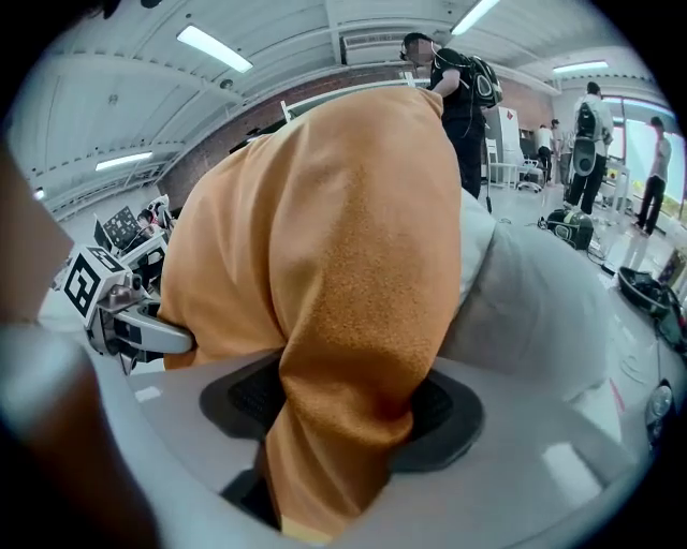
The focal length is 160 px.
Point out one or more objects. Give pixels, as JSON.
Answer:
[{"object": "cloth", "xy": [354, 323]}]

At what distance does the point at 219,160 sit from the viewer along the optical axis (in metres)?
2.68
